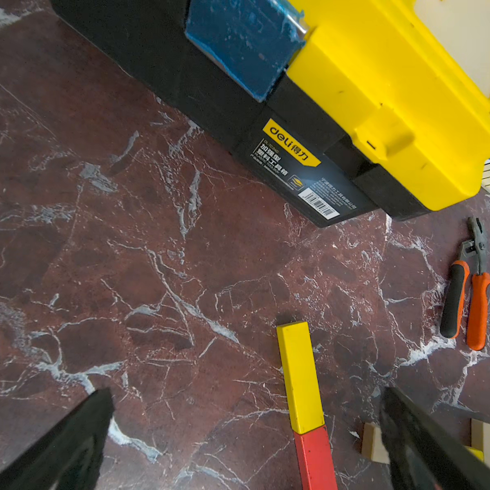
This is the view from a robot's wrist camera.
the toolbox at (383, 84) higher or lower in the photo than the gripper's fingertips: Higher.
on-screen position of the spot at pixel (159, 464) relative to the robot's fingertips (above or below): Below.
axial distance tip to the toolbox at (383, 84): 12cm.
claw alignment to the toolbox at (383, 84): 8cm to the right / 9cm up.
